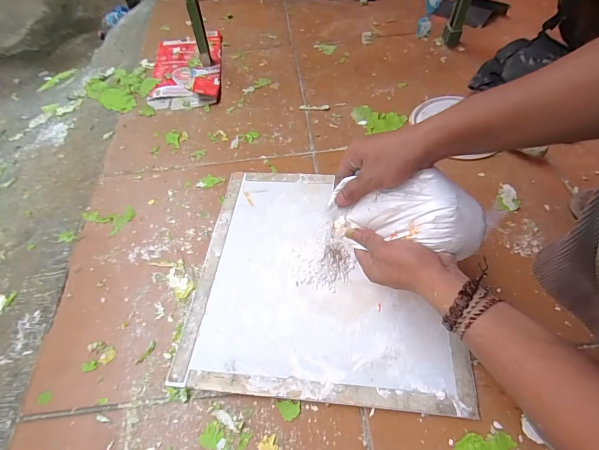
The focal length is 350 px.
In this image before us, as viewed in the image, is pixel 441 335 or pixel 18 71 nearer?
pixel 441 335

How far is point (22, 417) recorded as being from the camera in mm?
413

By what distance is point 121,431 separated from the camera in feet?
1.30

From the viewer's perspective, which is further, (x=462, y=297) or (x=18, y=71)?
(x=18, y=71)

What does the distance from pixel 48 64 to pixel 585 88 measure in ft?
5.97

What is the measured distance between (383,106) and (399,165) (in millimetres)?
431

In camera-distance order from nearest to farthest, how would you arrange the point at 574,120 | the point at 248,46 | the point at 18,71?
the point at 574,120 < the point at 248,46 < the point at 18,71

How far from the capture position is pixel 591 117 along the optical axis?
28.3 centimetres

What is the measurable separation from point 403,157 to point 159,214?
417mm

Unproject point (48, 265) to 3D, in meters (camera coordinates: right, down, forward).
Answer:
(-0.397, 0.065, 0.555)

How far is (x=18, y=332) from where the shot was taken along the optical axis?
49.3 centimetres

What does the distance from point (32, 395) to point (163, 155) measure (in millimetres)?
429

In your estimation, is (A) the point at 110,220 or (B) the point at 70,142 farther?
(B) the point at 70,142

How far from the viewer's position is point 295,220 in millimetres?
552

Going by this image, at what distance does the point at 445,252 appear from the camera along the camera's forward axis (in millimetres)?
360

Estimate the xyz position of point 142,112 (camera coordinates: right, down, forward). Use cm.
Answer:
(-33.9, -24.1, 76.3)

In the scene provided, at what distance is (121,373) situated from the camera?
434 millimetres

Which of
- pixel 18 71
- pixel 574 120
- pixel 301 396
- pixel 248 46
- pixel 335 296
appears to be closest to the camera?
pixel 574 120

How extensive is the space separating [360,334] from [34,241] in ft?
1.87

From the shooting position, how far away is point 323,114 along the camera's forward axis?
72.0 centimetres

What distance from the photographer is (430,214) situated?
1.167 ft

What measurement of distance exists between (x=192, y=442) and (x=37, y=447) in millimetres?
177

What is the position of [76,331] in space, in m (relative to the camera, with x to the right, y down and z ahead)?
(-0.299, 0.143, 0.469)
